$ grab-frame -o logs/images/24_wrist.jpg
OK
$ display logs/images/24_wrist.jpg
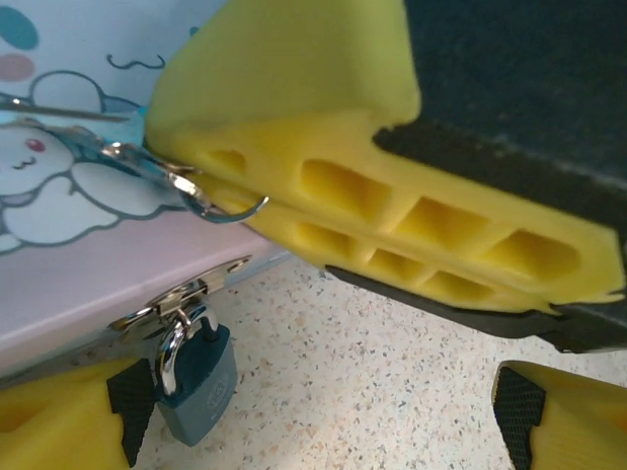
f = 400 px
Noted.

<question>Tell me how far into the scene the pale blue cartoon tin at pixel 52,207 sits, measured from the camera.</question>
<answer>The pale blue cartoon tin at pixel 52,207 sits about 5.3 cm away.</answer>
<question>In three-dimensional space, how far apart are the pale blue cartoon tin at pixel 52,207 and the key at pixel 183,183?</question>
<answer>Roughly 1.8 cm in a straight line.</answer>
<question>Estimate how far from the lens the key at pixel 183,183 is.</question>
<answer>Estimated at 5.5 cm.</answer>
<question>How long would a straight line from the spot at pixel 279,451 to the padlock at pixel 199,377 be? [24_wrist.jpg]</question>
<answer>It's about 5.6 cm.</answer>
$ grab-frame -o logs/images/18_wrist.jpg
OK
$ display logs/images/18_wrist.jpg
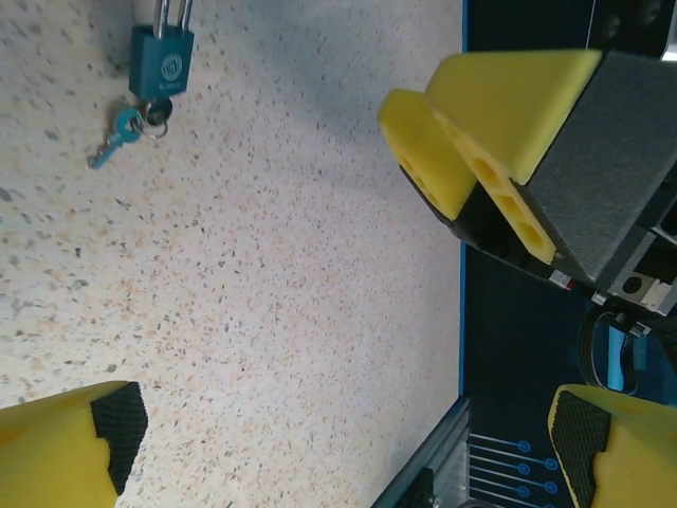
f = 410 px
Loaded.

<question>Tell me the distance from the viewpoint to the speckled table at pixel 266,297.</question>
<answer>Roughly 24.3 cm.</answer>
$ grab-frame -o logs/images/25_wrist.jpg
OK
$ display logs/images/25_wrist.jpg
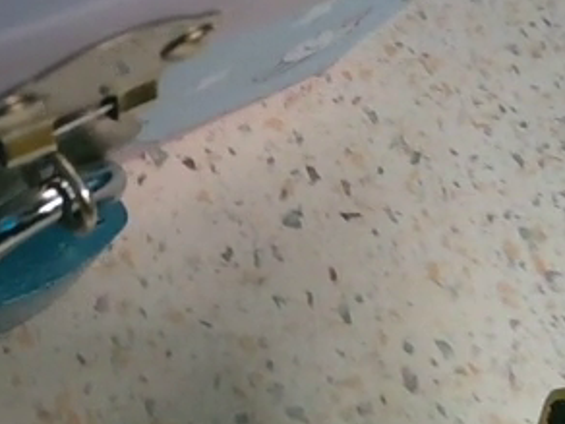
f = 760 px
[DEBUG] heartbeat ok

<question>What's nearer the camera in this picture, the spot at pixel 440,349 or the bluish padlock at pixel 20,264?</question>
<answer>The closer one is the bluish padlock at pixel 20,264.</answer>
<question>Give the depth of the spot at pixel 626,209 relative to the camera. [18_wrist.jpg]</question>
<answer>10.3 cm or so.</answer>
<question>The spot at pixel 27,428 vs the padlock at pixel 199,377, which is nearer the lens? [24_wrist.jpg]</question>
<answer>the spot at pixel 27,428</answer>
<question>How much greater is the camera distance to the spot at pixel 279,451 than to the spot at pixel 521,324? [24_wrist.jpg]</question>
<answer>My estimate is 7.1 cm.</answer>
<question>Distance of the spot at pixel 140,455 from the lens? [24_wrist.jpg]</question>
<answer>11.0 cm or so.</answer>
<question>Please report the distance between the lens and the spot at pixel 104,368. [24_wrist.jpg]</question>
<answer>Maybe 8.3 cm.</answer>
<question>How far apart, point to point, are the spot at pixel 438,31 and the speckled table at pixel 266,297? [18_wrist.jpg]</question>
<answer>My estimate is 44.7 cm.</answer>
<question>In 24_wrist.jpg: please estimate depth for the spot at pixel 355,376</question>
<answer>That's 16.7 cm.</answer>
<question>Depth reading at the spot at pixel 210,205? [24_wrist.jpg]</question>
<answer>It's roughly 6.1 cm from the lens.</answer>
